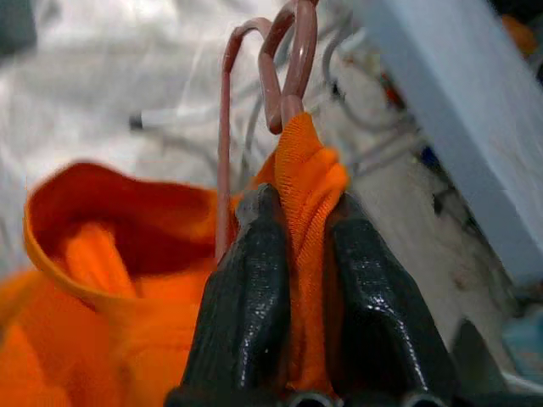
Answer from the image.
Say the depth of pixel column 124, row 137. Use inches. 35.9 in.
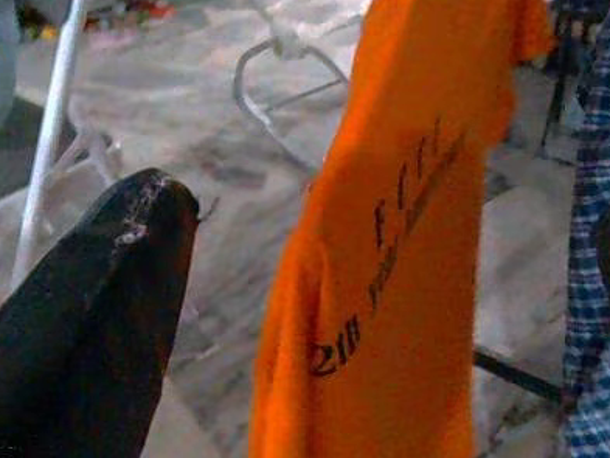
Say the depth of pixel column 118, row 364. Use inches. 2.8 in.
